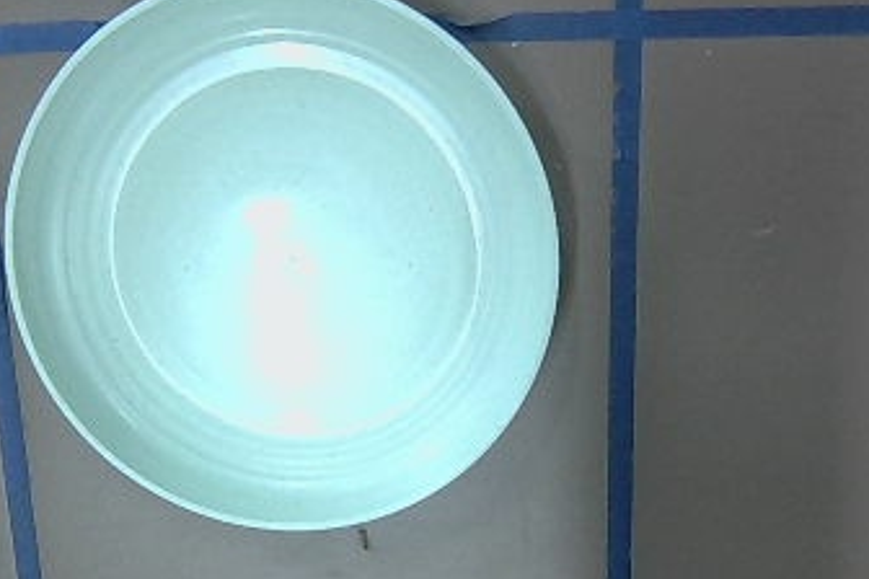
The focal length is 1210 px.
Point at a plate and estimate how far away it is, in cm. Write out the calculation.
Location: (283, 218)
Endpoints: (6, 249), (557, 249)
Size in the image = 557 - 6 = 551 px
Actual size ≈ 19.5 cm
Distance = focal length · actual size / size in the image = 1210 · 19.5 / 551 = 42.8 cm
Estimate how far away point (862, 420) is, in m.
0.462
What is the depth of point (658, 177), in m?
0.440
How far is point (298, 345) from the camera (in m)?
0.453
